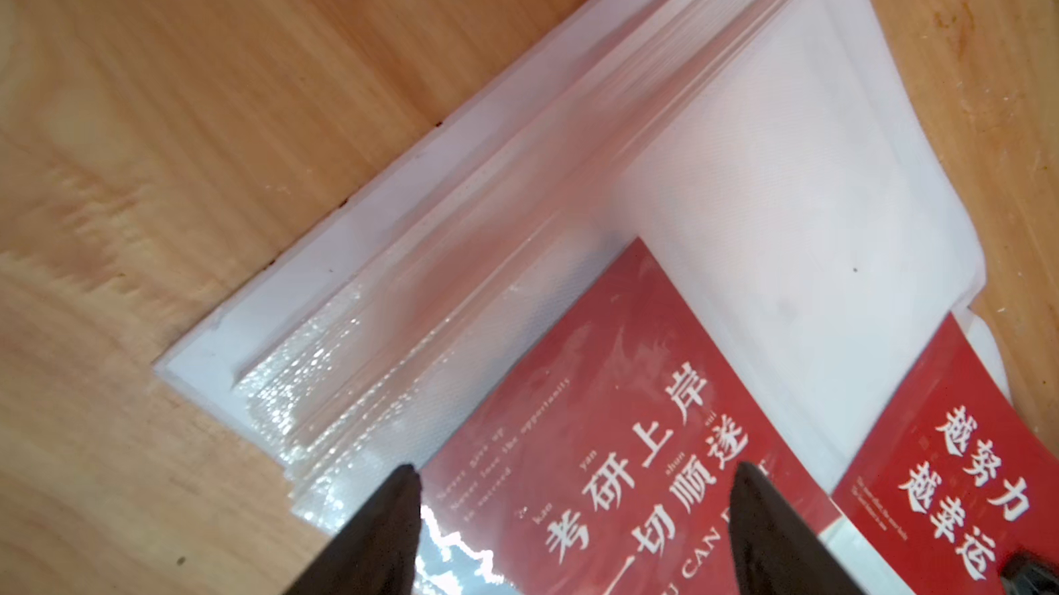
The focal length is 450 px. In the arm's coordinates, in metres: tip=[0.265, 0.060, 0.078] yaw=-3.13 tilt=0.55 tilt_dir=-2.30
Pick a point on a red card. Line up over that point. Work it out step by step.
Red card: pixel (953, 492)
Going straight down, the gripper lands at: (500, 385)
Gap right in the picture ≈ 0.210 m
Gap up in the picture ≈ -0.070 m
Picture right, in the arm's axes = (cos(yaw), sin(yaw)) = (cos(-3.13), sin(-3.13)) = (-1.000, -0.012)
Picture up, in the arm's axes = (-sin(yaw), cos(yaw)) = (0.012, -1.000)
Move = gap right × picture right + gap up × picture up = 0.210 × (-1.000, -0.012) + (-0.070) × (0.012, -1.000) = (-0.211, 0.067) m
Goal = tip + move = (0.265, 0.060) + (-0.211, 0.067) = (0.054, 0.127) m
Distance to move = √((-0.211)² + 0.067²) = 0.221 m
Lined up already (within 0.02 m)? 0.221 ≥ 0.02, so no
